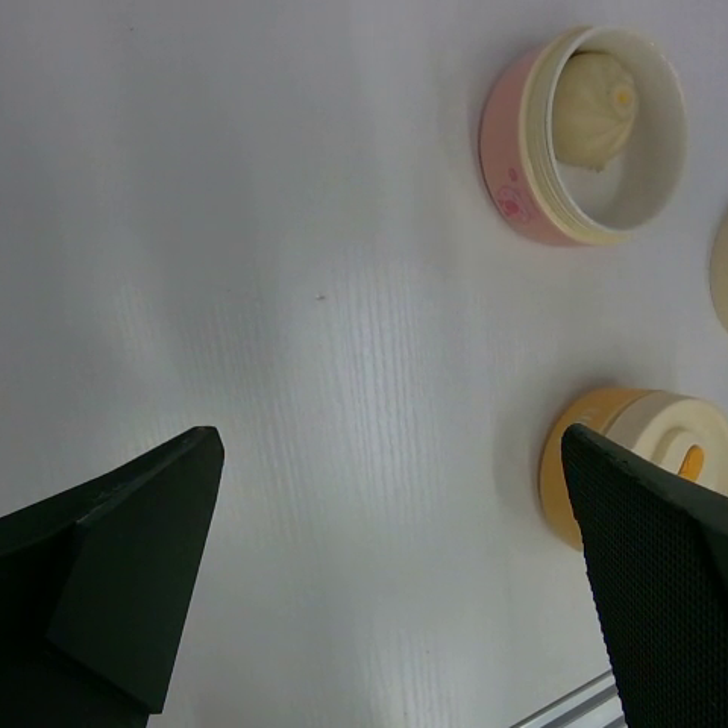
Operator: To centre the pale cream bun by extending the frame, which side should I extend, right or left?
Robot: right
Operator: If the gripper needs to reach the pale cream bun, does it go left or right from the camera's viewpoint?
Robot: right
